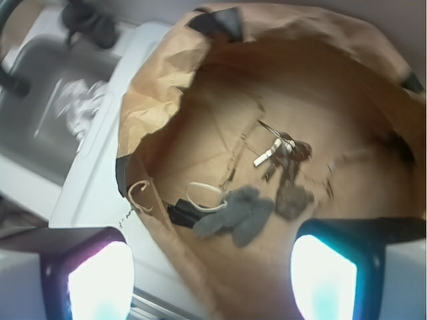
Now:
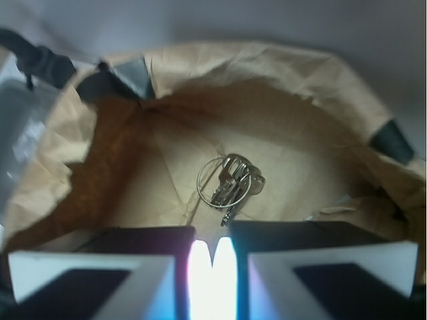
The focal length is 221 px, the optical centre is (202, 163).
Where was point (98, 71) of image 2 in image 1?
[203, 12]
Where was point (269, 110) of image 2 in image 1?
[305, 71]
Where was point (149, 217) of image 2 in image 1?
[198, 161]
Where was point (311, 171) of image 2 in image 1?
[334, 124]
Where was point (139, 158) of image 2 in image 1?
[188, 110]
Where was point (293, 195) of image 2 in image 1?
[320, 144]
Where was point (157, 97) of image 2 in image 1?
[245, 40]
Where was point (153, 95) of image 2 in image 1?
[241, 38]
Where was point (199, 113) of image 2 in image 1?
[243, 73]
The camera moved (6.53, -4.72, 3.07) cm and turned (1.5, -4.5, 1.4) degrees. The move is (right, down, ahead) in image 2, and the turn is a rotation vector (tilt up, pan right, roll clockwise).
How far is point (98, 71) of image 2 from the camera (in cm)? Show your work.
In image 1: (203, 12)
Lens distortion: too large to triangulate
Estimated depth ≈ 11.5 cm
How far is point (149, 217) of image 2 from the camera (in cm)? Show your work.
In image 1: (198, 161)
Lens distortion: small
With the camera's turn undone = (198, 161) rotated by (-1.5, 4.5, -1.4) degrees = (215, 167)
Parallax in x = 215 - 149 = 66 px
Pixels from centre = 215 - 202 = 13 px
Depth = (focal length · move right - pixels from centre · move ahead) / parallax = (221 · 6.53 - 13 · 3.07) / 66 = (1443.13 - 39.91) / 66 = 1403.22 / 66 = 21.3 cm
